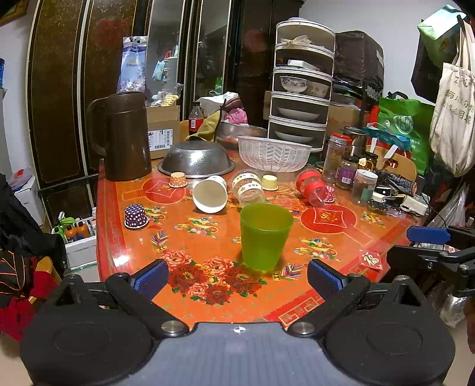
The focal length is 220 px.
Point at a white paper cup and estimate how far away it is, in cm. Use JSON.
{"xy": [210, 194], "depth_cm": 43.9}
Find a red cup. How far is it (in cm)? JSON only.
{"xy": [312, 187], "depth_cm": 49.1}
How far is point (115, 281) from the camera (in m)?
0.083
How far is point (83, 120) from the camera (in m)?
0.884
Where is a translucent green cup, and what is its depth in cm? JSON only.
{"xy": [265, 235], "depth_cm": 27.2}
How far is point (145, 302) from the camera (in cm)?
7.0
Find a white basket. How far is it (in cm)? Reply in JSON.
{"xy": [274, 153], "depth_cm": 59.0}
